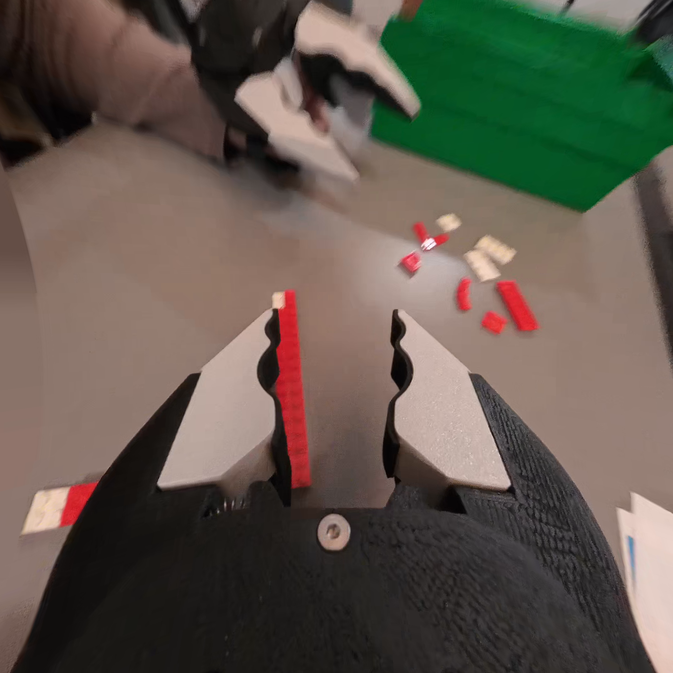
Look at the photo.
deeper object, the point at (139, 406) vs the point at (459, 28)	The point at (459, 28)
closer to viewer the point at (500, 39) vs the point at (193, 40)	The point at (193, 40)
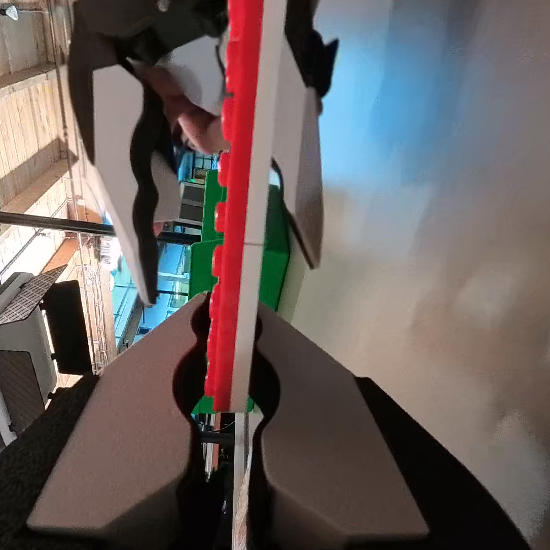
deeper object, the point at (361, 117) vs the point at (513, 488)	The point at (361, 117)
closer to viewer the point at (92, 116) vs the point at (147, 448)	The point at (147, 448)
